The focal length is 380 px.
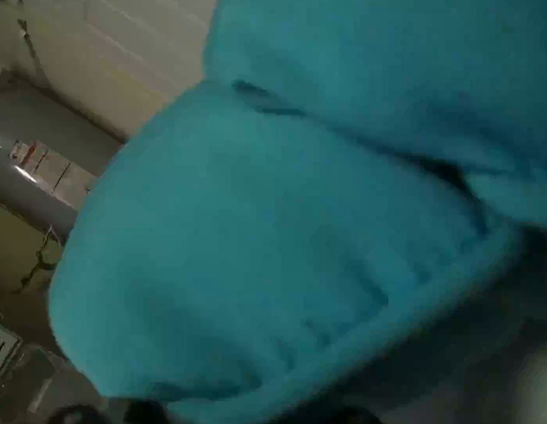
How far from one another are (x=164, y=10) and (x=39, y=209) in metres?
1.074

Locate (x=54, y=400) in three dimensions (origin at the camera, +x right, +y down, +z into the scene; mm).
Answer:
(-881, 771, 1359)

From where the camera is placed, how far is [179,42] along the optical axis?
1458 mm

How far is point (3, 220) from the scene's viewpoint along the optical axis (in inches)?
76.84

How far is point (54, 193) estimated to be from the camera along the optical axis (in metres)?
1.661

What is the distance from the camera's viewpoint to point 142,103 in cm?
179.0

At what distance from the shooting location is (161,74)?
5.363ft

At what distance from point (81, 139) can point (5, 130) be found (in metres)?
0.356

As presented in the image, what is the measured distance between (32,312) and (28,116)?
3.428 feet

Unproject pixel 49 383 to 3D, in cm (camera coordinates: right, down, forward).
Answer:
(-90.3, 70.1, 137.1)

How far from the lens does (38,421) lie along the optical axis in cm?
130.9

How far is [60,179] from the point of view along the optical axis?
1666 millimetres

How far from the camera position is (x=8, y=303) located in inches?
71.05

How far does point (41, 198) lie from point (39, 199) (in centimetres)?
1.3

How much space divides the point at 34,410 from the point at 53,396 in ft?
0.311

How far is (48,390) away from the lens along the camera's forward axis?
1362 mm

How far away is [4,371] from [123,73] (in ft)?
4.487

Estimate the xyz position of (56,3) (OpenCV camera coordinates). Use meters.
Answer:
(-0.907, -0.913, 1.476)
